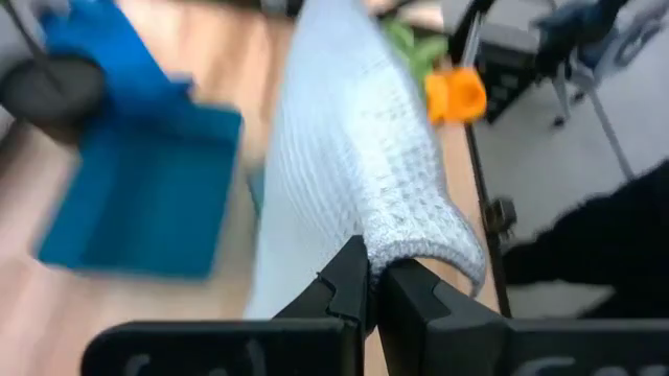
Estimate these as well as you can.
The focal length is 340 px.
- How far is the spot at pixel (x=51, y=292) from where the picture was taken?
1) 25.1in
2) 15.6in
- 2)
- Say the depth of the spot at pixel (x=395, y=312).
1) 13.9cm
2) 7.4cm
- 2)
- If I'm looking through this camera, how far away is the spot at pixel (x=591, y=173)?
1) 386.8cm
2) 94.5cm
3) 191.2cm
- 3)
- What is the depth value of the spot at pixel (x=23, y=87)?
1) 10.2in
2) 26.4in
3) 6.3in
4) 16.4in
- 4)
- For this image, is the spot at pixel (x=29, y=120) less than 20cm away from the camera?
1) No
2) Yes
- 1)
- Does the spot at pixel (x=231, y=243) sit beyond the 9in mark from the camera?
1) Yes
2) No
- 1)
